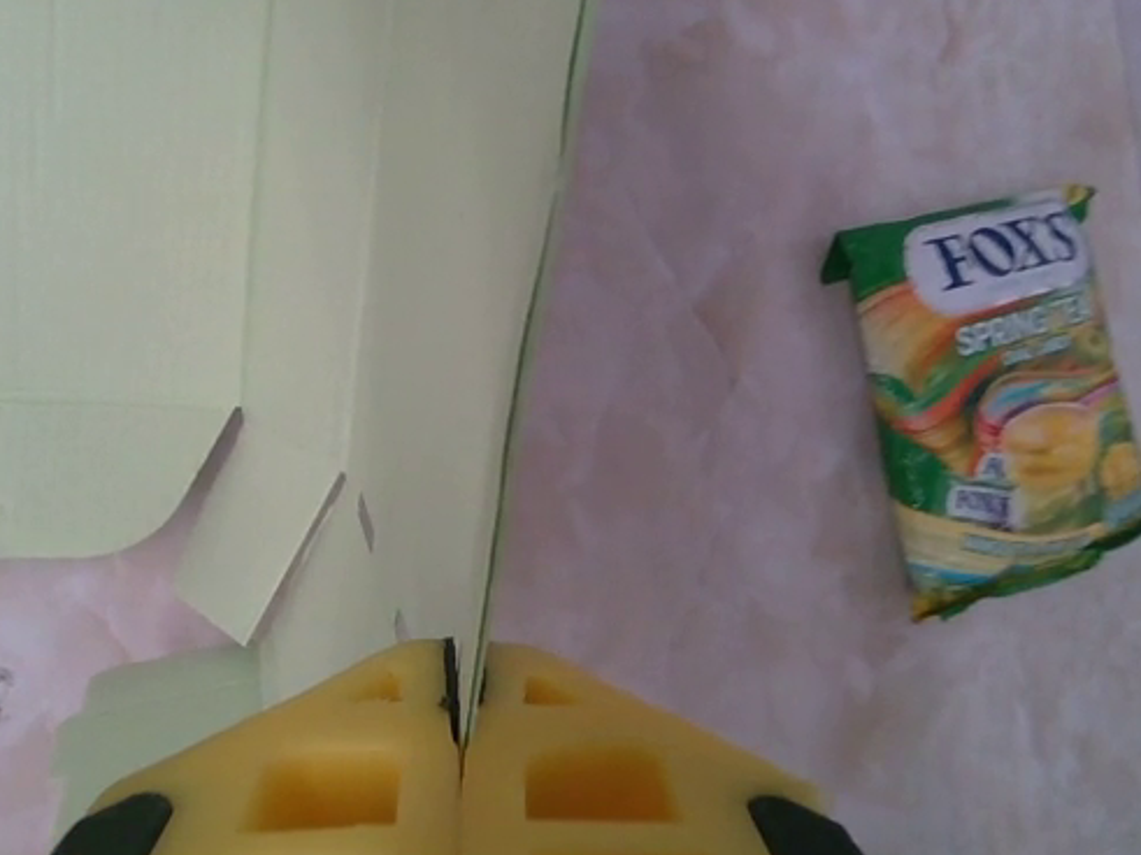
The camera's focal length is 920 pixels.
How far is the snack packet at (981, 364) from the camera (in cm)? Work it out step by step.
Real size ≈ 14.0 cm
Endpoints: (951, 212), (1026, 585)
Size in pixels = √((1026 − 951)² + (585 − 212)²) = 380 px
Distance from the camera = focal length × real size / size in pixels = 920 × 14.0 / 380 = 33.9 cm
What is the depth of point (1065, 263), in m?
0.346
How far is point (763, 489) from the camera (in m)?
0.317
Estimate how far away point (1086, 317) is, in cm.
34.7
